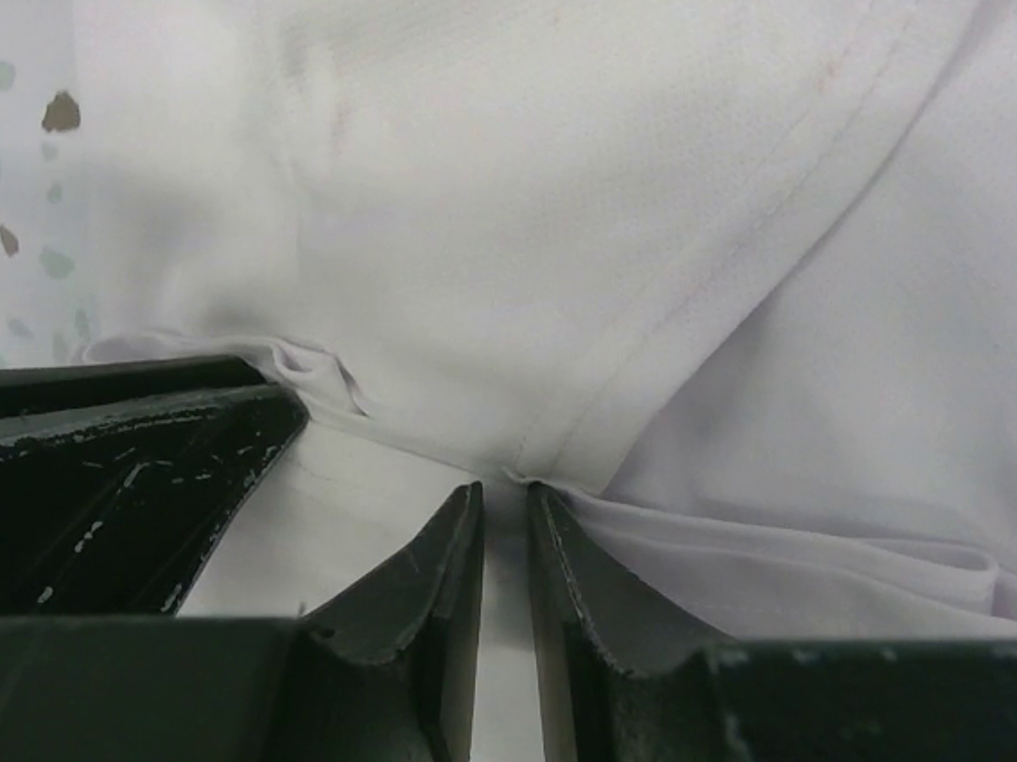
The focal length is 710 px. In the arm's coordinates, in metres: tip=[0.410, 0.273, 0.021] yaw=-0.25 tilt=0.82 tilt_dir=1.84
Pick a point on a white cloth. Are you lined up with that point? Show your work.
White cloth: pixel (698, 255)
Where the gripper would land if lowered vertically: (506, 503)
Gap right in the image ≈ 0.039 m
Gap up in the image ≈ 0.050 m
Image right, in the arm's axes = (cos(yaw), sin(yaw)) = (cos(-0.25), sin(-0.25)) = (0.969, -0.247)
Image up, in the arm's axes = (-sin(yaw), cos(yaw)) = (0.247, 0.969)
Move = gap right × image right + gap up × image up = 0.039 × (0.969, -0.247) + 0.050 × (0.247, 0.969) = (0.050, 0.039) m
Goal = tip + move = (0.410, 0.273) + (0.050, 0.039) = (0.460, 0.312) m
Length of the move = √(0.050² + 0.039²) = 0.063 m
Lined up (within 0.02 m)? 0.063 ≥ 0.02, so no
